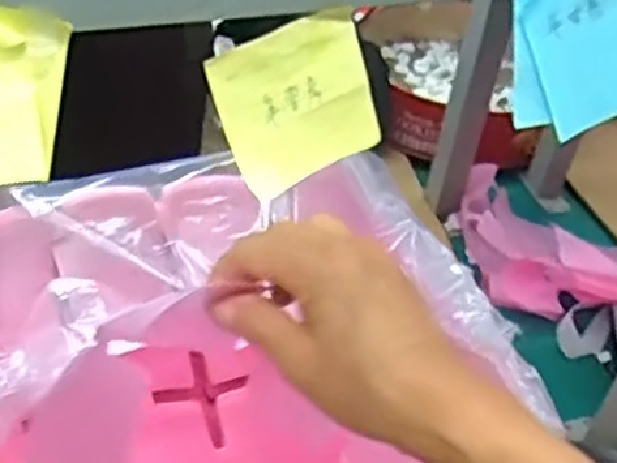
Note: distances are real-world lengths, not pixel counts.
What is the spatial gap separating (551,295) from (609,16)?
45.8 centimetres

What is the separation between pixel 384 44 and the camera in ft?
3.802

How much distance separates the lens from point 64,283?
55.0cm

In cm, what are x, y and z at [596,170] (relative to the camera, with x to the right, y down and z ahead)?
(33.1, -7.0, 102.3)

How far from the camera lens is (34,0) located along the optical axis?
0.355 metres

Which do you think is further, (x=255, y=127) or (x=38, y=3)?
(x=255, y=127)

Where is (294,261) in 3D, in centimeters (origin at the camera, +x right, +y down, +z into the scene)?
(-0.6, 1.3, 37.0)

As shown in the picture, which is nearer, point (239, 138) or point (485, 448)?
point (485, 448)

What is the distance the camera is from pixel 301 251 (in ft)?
1.219

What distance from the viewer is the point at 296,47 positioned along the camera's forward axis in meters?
0.402

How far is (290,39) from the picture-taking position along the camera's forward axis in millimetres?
399

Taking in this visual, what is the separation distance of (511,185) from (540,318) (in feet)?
0.709

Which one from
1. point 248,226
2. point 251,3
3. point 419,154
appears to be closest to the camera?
point 251,3

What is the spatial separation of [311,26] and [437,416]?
18.3cm

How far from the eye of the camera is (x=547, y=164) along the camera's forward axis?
3.213 ft

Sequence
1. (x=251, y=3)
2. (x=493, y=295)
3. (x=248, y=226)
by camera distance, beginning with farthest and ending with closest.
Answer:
(x=493, y=295) > (x=248, y=226) > (x=251, y=3)

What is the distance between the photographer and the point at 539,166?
3.225 feet

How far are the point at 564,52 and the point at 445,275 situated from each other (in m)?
0.159

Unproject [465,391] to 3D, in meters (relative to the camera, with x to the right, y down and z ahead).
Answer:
(0.063, 0.065, 0.351)

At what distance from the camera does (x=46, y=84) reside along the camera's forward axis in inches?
14.46

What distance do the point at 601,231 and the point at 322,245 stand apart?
673 millimetres

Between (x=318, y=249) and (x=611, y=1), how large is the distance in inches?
7.67

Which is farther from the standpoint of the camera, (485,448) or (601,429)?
(601,429)
